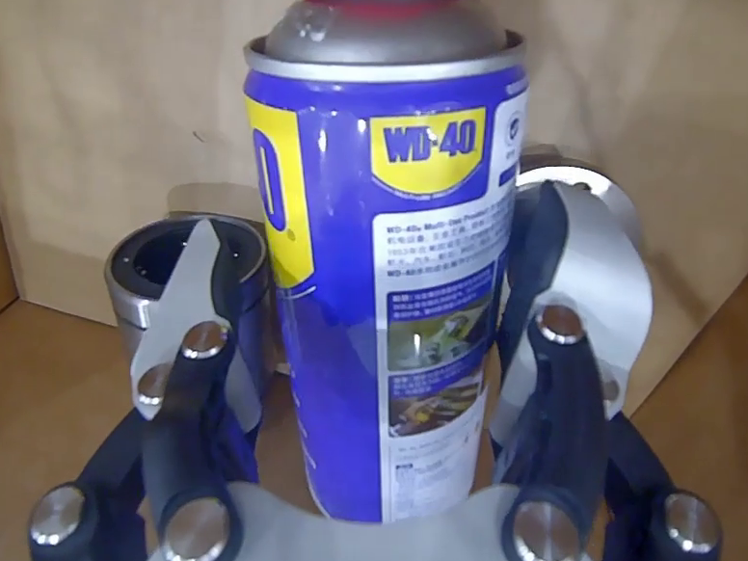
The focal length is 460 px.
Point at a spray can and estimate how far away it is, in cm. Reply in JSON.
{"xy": [387, 93], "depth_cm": 7.4}
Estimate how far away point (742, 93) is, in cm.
12.4
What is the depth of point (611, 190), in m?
0.137
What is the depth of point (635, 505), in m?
0.073
